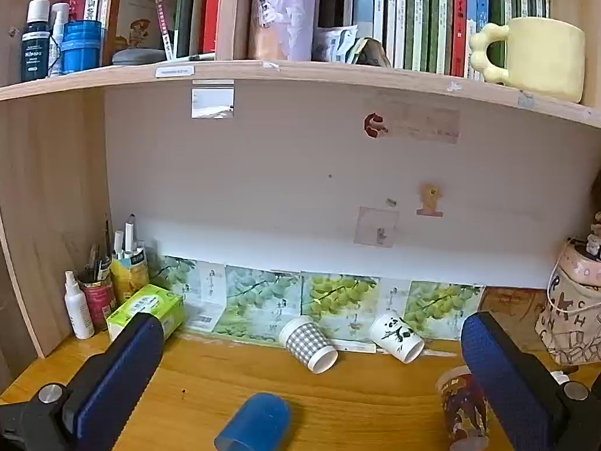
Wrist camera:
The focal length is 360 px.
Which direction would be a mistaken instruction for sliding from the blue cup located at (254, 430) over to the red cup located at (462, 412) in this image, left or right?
left
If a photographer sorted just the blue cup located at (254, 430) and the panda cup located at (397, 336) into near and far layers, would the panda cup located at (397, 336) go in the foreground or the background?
the background
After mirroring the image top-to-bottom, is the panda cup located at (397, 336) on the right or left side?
right
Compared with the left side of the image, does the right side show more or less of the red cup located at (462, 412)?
more
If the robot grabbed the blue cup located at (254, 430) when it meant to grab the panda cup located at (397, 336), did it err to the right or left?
left
